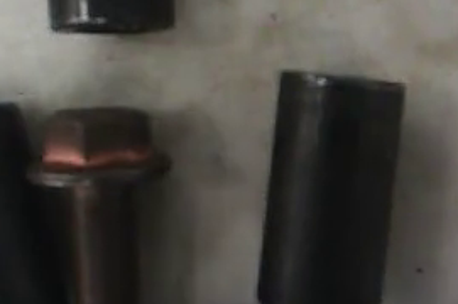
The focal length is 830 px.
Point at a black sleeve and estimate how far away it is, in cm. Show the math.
Pixel: (330, 198)
Edges: (267, 192), (391, 205)
Size in pixels = √((391 - 267)² + (205 - 192)²) = 125 px
Physical size ≈ 1.7 cm
Distance = focal length · physical size / size in pixels = 830 · 1.7 / 125 = 11.3 cm
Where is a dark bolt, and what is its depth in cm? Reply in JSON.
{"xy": [98, 235], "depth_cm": 12.2}
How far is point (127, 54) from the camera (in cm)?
12.9
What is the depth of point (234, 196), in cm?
12.9
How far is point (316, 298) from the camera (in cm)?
11.3
